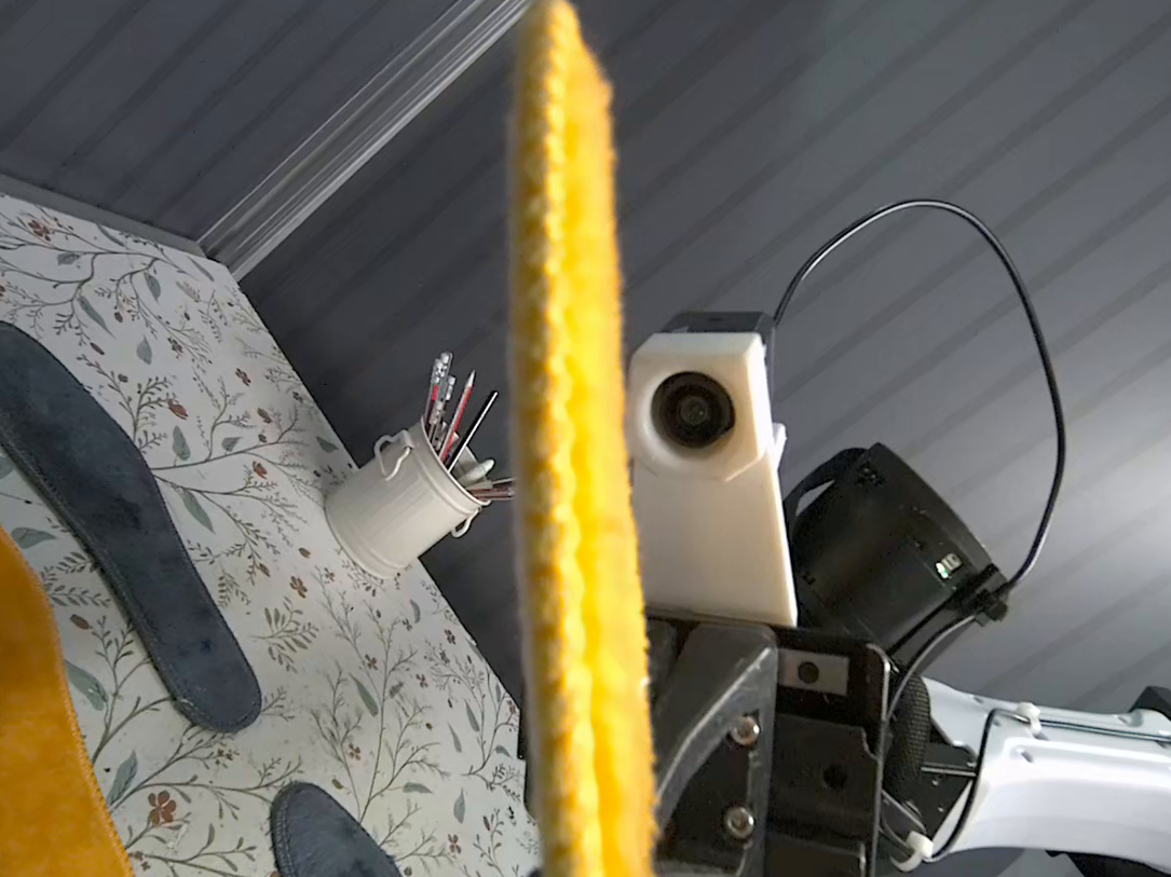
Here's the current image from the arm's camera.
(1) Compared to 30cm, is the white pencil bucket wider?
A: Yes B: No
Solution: B
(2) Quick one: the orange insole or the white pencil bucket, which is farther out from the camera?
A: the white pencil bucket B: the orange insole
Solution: A
